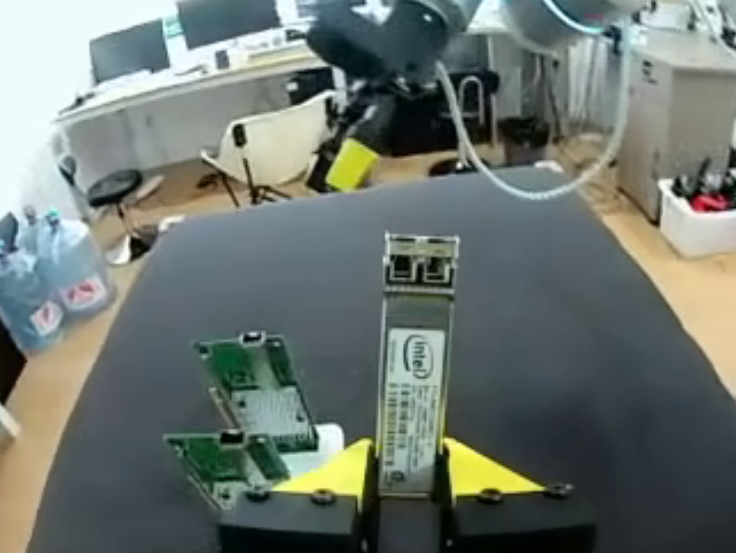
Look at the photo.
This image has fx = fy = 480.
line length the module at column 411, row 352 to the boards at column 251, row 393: 0.23 m
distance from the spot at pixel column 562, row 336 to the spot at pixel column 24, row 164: 2.75 m
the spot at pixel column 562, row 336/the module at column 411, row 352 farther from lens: the spot at pixel column 562, row 336
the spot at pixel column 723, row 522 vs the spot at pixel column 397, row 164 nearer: the spot at pixel column 723, row 522
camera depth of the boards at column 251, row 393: 0.32 m
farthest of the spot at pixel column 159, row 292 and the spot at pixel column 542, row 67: the spot at pixel column 542, row 67
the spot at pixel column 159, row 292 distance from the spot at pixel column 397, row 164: 2.14 m
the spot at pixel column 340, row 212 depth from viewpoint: 0.74 m
